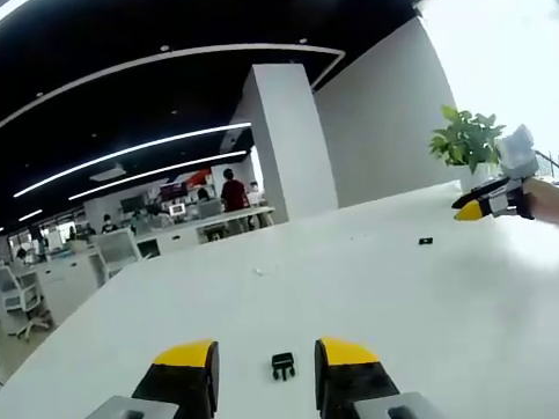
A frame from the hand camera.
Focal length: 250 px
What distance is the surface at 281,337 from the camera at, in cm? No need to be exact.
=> About 23 cm from the camera.
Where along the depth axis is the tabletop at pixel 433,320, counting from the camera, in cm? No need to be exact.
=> I'd estimate 19 cm.
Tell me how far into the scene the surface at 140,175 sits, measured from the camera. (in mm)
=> Maybe 4648 mm.
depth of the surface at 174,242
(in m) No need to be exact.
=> Estimated at 2.22 m.
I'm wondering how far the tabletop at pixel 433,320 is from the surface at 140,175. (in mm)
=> Around 5508 mm.
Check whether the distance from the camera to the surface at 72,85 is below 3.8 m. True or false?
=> true
